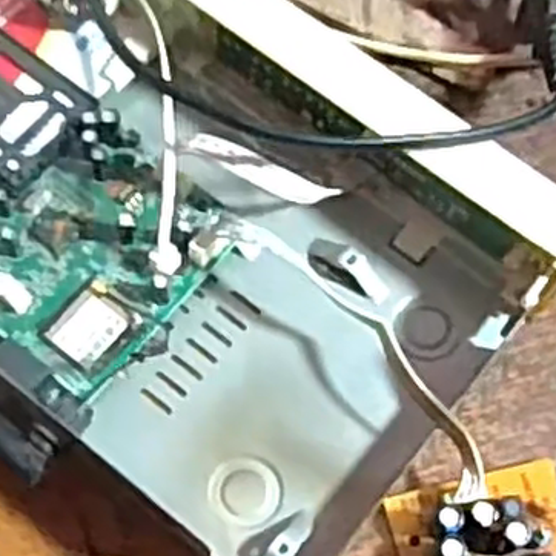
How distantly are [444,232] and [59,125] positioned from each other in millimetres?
128

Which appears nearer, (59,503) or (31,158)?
(59,503)

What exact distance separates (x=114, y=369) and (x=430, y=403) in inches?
3.72

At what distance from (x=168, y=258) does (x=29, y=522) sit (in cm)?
8.8

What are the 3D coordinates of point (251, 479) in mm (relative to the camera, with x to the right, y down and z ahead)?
(-8, 60, 292)

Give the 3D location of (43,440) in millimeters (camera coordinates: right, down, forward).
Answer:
(-63, 44, 266)

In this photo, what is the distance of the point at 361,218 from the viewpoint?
328mm

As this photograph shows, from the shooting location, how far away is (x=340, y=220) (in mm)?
329

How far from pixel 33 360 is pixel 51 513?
0.046 m

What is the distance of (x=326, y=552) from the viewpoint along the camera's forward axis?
0.284 m

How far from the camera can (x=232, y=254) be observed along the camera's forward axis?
1.049 feet

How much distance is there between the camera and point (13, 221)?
31.6cm

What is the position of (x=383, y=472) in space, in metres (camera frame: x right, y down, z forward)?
(0.031, 0.058, 0.293)

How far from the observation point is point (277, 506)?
0.944 feet

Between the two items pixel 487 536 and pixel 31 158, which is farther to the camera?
pixel 31 158

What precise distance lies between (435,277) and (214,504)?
3.99 inches

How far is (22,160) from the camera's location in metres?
0.321

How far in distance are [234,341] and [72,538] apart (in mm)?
77

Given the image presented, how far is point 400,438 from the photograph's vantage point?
297 millimetres

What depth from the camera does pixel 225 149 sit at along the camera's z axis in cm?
29.9
